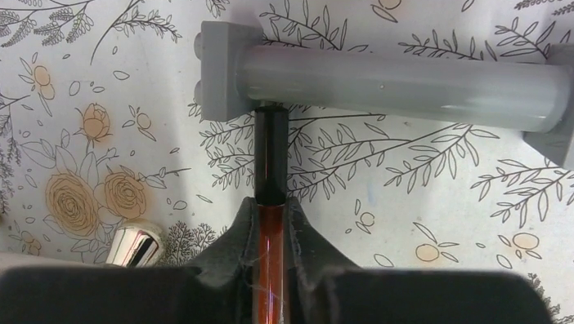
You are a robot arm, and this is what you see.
Q: How far would I have to move to get from the surface at (x=322, y=113) to the surface at (x=301, y=36) in a straight line in inches? Number only.
A: 1.2
Q: Which is nearer in depth, the surface at (x=496, y=200) or the surface at (x=89, y=234)?
A: surface at (x=496, y=200)
Q: Report the depth value at the surface at (x=322, y=113). [inches] Number only.
A: 5.5
Q: I'm trying to tell which is farther from the camera, the surface at (x=301, y=36) or the surface at (x=143, y=166).
A: surface at (x=143, y=166)
Q: From the camera, how far is the surface at (x=91, y=140) in inches? Number only.
A: 7.0
Q: is the surface at (x=248, y=210) further away than 7.7 in from cam
Reply YES or NO.
A: NO.
